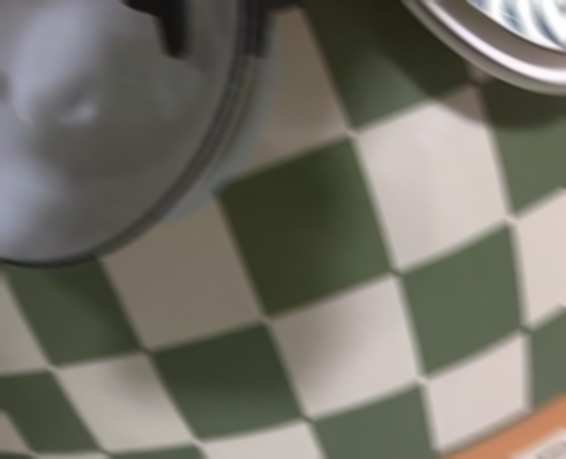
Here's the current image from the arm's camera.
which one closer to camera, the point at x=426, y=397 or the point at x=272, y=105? The point at x=272, y=105
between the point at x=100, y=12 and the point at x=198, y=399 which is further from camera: The point at x=198, y=399
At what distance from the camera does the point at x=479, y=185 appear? 0.217 m
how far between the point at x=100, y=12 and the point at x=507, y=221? 0.234 m
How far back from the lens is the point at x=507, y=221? 0.223 m
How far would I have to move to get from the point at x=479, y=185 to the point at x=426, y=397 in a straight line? 0.137 m
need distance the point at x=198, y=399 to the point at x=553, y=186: 0.252 m
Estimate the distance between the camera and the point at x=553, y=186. 0.219 m
